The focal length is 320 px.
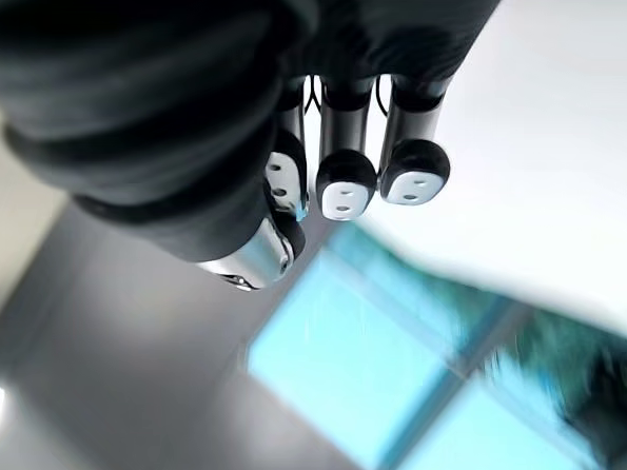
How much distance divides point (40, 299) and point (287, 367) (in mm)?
1503

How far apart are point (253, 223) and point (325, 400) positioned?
190.3 cm

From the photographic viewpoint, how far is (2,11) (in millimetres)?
40

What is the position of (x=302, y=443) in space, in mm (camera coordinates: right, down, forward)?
(-58, 1159, 1729)

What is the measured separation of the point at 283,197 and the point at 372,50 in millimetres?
71

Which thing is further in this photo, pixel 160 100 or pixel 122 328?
pixel 122 328

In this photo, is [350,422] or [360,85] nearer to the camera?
[360,85]

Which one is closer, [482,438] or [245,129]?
[245,129]

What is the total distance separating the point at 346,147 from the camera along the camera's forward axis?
0.140 metres

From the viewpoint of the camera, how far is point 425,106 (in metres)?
0.117

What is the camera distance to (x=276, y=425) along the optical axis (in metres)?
1.749

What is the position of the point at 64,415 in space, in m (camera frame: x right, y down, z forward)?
(-1.442, 1.048, 1.789)

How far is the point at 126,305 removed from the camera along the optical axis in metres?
1.831

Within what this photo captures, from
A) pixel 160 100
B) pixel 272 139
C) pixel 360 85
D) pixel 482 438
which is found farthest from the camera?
pixel 482 438

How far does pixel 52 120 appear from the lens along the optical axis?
51mm

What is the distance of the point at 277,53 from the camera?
0.207ft

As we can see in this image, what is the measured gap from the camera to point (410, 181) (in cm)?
12.8

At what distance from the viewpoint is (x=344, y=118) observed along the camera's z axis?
0.430 feet

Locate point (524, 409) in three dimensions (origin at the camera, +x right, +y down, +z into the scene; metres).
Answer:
(0.939, 0.778, 1.387)

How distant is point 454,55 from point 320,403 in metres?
1.936

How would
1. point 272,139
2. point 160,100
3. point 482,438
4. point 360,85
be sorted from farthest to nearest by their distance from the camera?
point 482,438, point 360,85, point 272,139, point 160,100

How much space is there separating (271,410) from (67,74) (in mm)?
2003

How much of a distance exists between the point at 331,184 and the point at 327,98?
0.034 meters
